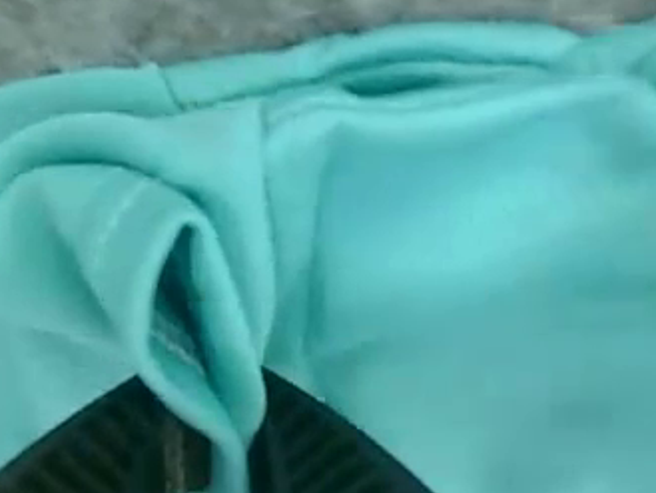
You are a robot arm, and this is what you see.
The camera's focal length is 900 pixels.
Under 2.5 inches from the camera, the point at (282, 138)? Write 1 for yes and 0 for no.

0

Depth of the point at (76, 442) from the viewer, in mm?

108 millimeters

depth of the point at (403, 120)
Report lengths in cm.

11 centimeters

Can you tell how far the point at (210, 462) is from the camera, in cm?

12 centimeters

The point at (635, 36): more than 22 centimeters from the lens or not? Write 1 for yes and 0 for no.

0

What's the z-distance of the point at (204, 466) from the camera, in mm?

121 millimeters

